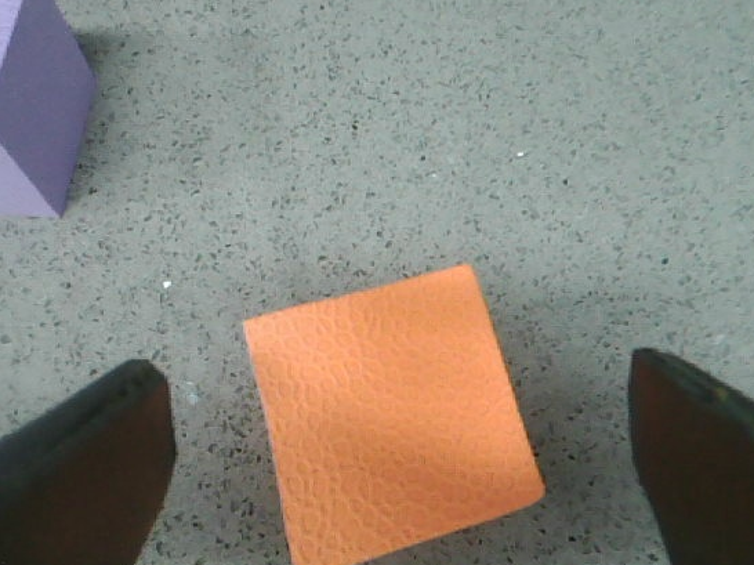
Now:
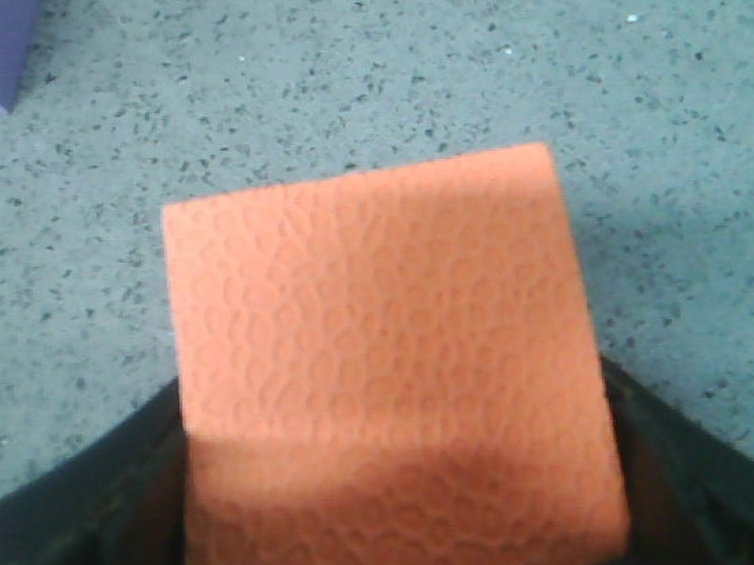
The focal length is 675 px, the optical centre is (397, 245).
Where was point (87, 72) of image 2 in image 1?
[122, 186]
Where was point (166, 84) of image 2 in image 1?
[183, 197]
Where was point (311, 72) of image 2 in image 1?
[292, 188]
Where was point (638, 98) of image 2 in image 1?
[524, 211]
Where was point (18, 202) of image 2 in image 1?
[69, 286]
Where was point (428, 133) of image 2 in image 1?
[378, 234]
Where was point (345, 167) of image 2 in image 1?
[319, 259]
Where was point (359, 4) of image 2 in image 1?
[327, 139]
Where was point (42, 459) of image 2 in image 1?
hidden
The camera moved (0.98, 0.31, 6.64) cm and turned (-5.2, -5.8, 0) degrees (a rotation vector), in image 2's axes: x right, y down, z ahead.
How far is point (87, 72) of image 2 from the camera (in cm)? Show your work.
Match in image 1: (122, 186)
Lens distortion: small
Corrected for the turn = (122, 186) rotated by (5.2, 5.8, 0) degrees = (196, 127)
Parallax in x = 196 - 87 = 109 px
Pixels from centre = 196 - 397 = -201 px
Depth = (focal length * move right - pixels from centre * move ahead) / parallax = (675 * 0.98 - (-201) * 6.64) / 109 = (661.5 - (-1334.64)) / 109 = 1996.14 / 109 = 18.3 cm
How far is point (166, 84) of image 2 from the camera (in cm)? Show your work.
Match in image 1: (183, 197)
Lens distortion: small
Corrected for the turn = (183, 197) rotated by (5.2, 5.8, 0) degrees = (254, 137)
Parallax in x = 254 - 166 = 88 px
Pixels from centre = 254 - 397 = -143 px
Depth = (focal length * move right - pixels from centre * move ahead) / parallax = (675 * 0.98 - (-143) * 6.64) / 88 = (661.5 - (-949.52)) / 88 = 1611.02 / 88 = 18.3 cm
